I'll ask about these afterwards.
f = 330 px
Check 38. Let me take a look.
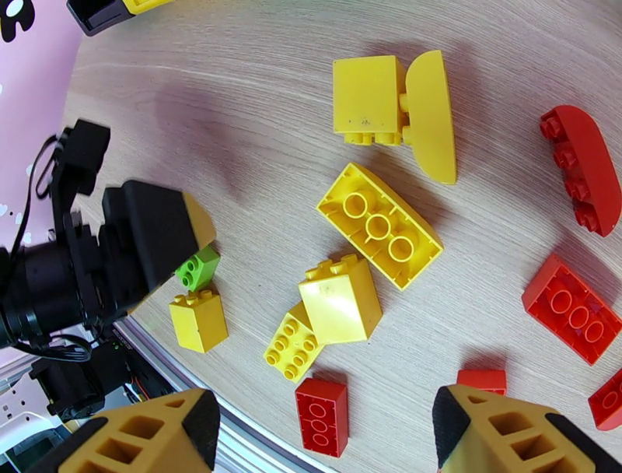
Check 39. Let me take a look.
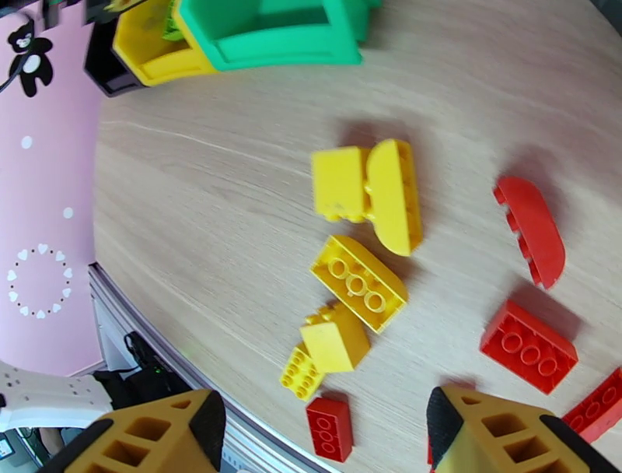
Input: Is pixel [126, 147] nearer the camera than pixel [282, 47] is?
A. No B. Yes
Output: A
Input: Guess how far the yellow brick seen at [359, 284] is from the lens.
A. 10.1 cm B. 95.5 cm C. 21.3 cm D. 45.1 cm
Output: C
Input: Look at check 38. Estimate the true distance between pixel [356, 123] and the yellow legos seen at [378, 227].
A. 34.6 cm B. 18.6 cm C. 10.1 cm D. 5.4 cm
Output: D
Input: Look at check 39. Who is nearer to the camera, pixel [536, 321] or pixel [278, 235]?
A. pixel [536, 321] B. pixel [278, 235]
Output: A
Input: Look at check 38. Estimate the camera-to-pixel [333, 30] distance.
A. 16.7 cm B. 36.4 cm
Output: A
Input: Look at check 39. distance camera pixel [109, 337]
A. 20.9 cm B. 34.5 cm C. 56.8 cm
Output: C
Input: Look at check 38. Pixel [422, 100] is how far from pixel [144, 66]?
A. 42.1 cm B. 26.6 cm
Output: B
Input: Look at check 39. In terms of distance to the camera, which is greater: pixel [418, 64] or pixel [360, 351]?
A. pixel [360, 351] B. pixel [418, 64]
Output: A
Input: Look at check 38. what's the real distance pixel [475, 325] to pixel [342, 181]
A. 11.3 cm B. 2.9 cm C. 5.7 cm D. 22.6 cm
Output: A
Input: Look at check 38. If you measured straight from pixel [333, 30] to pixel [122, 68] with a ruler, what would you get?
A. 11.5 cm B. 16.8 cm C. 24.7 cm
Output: C
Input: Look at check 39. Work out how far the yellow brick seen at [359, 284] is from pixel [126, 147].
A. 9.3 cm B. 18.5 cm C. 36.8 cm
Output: C
